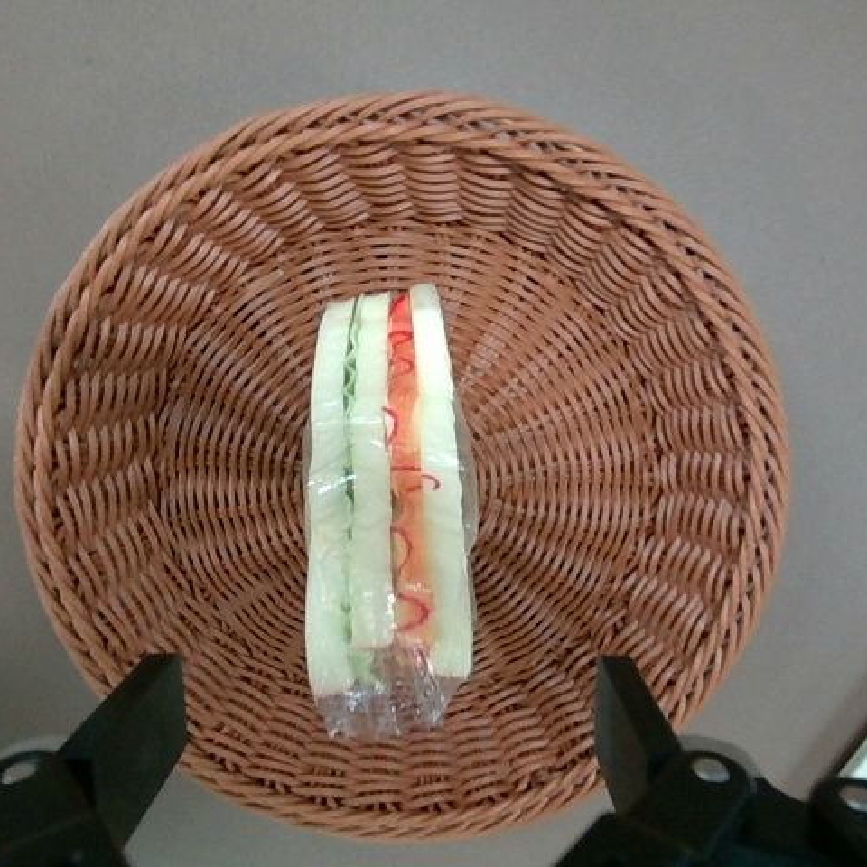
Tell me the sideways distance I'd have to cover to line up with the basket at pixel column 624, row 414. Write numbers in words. Nine centimetres to the right
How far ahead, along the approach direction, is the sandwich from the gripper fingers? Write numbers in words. Six centimetres
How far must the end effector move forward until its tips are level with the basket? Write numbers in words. Fifteen centimetres
